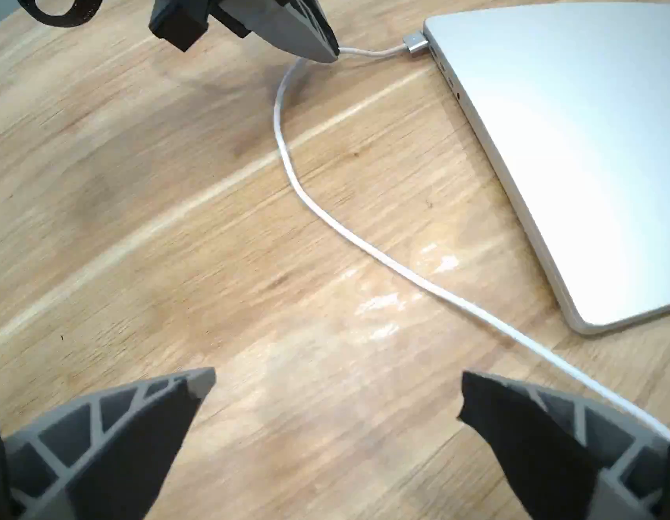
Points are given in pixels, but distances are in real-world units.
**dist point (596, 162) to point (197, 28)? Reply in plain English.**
About 203 millimetres apart.

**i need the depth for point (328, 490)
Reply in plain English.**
The depth is 141 millimetres.

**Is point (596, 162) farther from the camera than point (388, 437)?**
Yes.

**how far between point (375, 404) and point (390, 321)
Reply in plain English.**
The distance is about 37 millimetres.

